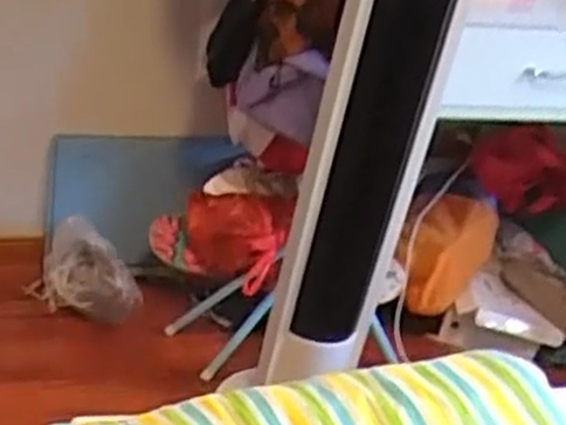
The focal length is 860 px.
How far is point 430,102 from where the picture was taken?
1.47 m

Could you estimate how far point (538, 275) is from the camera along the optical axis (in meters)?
2.18

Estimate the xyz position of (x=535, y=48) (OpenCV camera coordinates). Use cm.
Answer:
(40.6, -26.9, 161.2)

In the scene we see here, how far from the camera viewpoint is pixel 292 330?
62.03 inches

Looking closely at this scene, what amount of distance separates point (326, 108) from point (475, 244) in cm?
77.9

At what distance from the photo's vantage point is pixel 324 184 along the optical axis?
5.044 feet

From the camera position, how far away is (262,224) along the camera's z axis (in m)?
1.86

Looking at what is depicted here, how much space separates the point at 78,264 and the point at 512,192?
0.98 m

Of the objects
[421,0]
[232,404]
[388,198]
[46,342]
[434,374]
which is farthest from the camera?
[46,342]

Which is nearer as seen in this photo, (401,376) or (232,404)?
(232,404)

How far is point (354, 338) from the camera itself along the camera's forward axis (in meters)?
1.61

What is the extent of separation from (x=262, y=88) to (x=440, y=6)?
472 millimetres

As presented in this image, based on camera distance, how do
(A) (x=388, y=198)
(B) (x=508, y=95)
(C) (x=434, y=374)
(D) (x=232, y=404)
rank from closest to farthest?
1. (D) (x=232, y=404)
2. (C) (x=434, y=374)
3. (A) (x=388, y=198)
4. (B) (x=508, y=95)

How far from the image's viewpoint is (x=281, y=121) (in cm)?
187.2

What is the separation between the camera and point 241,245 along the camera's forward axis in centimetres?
188.1

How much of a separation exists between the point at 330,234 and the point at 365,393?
0.68 m

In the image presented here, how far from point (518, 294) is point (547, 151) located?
0.36 metres

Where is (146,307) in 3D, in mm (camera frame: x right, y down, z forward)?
(-304, 213, 1922)

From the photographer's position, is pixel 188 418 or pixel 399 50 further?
pixel 399 50

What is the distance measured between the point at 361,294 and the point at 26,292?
0.78 meters

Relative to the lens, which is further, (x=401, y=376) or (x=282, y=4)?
(x=282, y=4)

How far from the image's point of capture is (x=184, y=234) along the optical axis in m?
1.93

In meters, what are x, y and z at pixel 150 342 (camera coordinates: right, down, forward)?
(-0.288, 0.285, 1.868)
